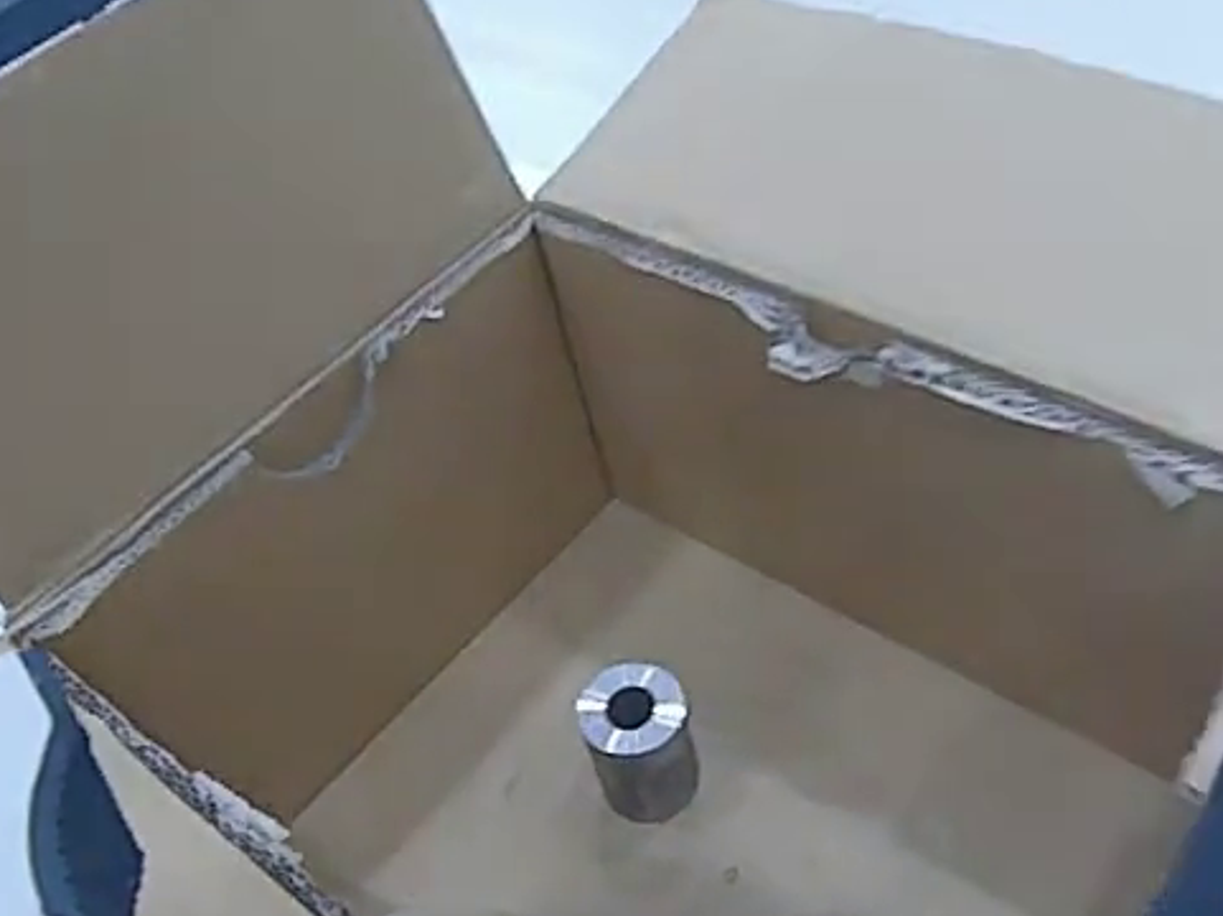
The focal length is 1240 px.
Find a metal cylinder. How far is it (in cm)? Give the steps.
Position in the image: (629, 708)
Edges: (616, 666), (667, 818)
Apparent span = sqrt((667 - 616)^2 + (818 - 666)^2) = 160 px
Real span: about 5.9 cm
Depth = focal length * real span / apparent span = 1240 * 5.9 / 160 = 45.7 cm
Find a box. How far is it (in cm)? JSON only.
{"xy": [947, 400], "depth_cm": 37.6}
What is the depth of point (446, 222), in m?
0.42
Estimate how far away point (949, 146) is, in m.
0.40
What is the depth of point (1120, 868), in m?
0.42
